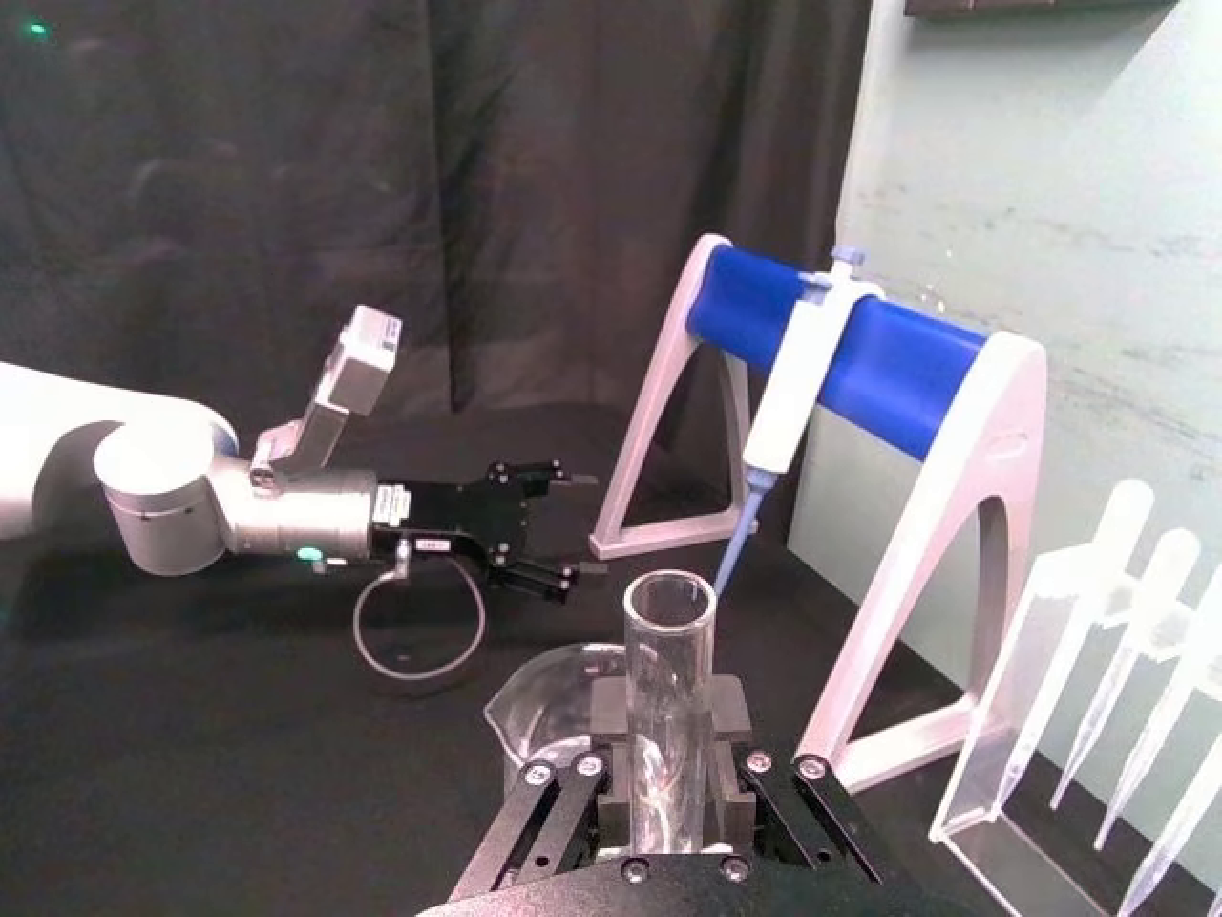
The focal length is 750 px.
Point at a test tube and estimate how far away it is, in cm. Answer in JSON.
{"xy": [669, 602], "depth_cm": 14.4}
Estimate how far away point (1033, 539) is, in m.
0.776
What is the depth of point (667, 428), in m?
1.050
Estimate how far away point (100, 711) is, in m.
0.458
